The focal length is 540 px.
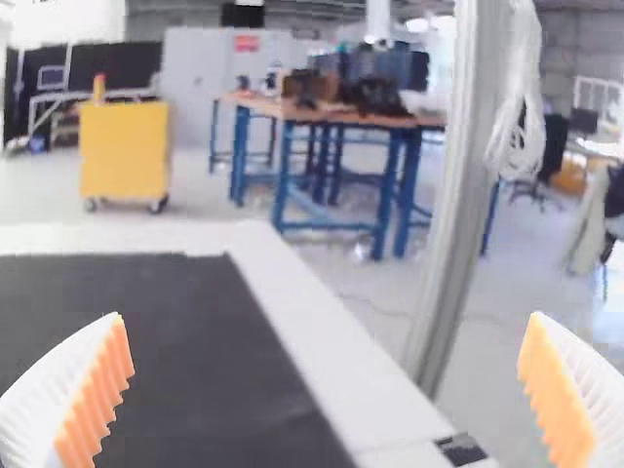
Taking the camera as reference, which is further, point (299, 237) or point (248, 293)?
point (299, 237)

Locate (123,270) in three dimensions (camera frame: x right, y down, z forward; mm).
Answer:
(-315, 40, 814)

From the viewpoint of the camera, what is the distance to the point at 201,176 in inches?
194.78

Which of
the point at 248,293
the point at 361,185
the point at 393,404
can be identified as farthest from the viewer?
the point at 361,185

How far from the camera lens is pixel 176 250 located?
3.095 feet

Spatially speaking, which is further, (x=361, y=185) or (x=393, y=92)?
(x=361, y=185)

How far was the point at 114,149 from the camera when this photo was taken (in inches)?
136.66

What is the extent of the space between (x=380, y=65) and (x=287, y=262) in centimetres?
238.1

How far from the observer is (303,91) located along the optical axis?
2.673m

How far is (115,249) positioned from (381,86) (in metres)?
2.229

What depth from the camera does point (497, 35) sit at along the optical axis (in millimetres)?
869

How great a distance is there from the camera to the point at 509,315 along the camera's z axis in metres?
2.589

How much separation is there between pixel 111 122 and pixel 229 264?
2.955 m

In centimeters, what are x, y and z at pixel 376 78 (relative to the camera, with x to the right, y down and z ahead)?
(31.6, -92.7, 284.3)

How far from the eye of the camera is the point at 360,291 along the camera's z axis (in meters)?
2.769

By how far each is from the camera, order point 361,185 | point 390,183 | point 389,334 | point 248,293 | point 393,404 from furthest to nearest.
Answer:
point 361,185
point 390,183
point 389,334
point 248,293
point 393,404

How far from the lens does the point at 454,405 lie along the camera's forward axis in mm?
1790

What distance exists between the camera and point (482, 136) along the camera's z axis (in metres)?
0.937

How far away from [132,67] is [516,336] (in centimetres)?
522.9

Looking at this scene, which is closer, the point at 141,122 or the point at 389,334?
the point at 389,334

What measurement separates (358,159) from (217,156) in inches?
55.98

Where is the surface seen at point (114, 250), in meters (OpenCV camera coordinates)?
(-0.369, 0.008, 0.907)

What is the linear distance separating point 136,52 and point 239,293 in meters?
5.780
